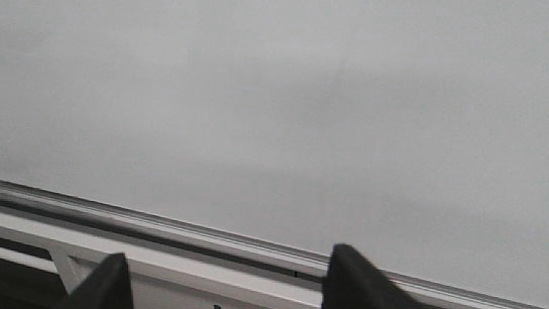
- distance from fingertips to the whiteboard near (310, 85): 15 cm
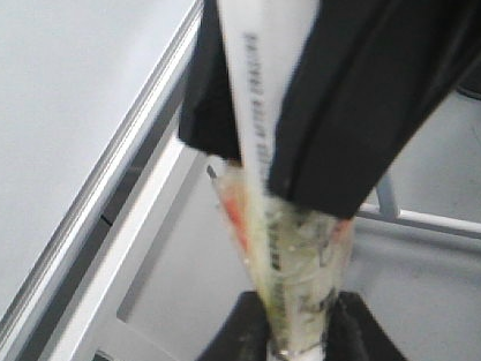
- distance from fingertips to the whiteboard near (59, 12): 22 cm
